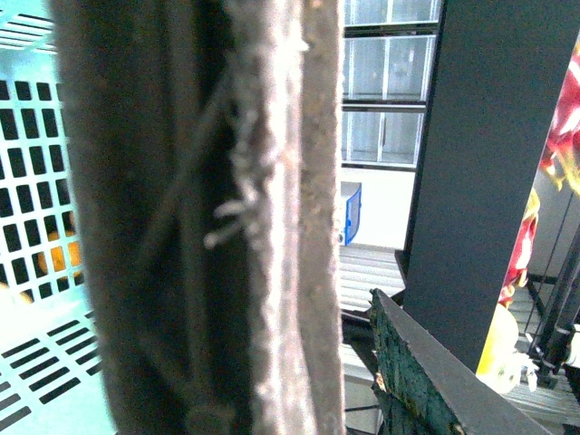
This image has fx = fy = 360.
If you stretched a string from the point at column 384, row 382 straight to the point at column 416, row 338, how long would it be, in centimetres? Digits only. 1.7
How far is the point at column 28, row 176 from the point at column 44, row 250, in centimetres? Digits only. 7.3
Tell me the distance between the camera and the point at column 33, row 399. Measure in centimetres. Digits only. 25.4
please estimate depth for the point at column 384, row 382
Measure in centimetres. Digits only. 8.8
